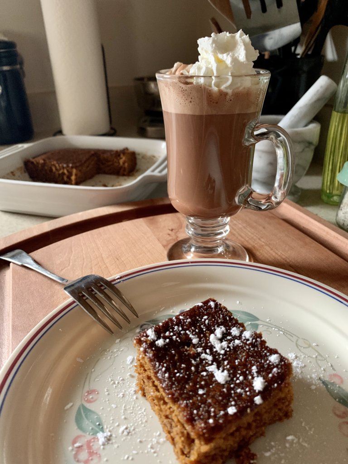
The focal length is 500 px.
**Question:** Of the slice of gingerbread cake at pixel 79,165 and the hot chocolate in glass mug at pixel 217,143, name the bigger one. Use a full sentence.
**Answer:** The larger object between the slice of gingerbread cake at pixel 79,165 and the hot chocolate in glass mug at pixel 217,143 turns out to be the hot chocolate in glass mug.

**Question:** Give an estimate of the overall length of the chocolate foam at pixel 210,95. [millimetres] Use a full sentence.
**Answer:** Physically, the chocolate foam at pixel 210,95 is about 80 mm in length.

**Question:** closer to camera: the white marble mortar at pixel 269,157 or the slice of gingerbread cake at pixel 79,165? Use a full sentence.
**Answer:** Of the white marble mortar at pixel 269,157 and the slice of gingerbread cake at pixel 79,165, the shallower in depth is the white marble mortar.

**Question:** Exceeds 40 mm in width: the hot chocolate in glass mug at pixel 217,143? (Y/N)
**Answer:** Y.

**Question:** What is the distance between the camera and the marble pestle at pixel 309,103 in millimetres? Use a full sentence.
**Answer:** The camera is separated from the marble pestle at pixel 309,103 by 513 mm.

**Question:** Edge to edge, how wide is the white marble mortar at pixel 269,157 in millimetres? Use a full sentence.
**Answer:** Width-wise, the white marble mortar at pixel 269,157 comes in at 96 mm.

